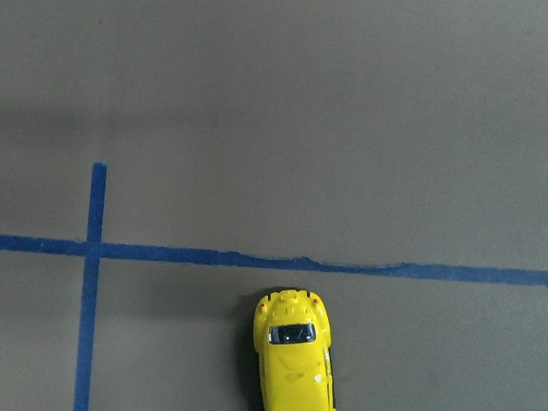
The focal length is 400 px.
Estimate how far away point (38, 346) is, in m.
0.257
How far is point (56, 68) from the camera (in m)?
0.268
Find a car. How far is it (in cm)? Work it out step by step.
Position in the image: (292, 330)
Opposite edges: (257, 353), (329, 349)
Span in pixels = √((329 − 257)² + (353 − 349)²) = 72 px
Actual span ≈ 4.1 cm
Depth = focal length × actual span ÷ span in pixels = 400 × 4.1 ÷ 72 = 22.8 cm
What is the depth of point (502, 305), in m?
0.254
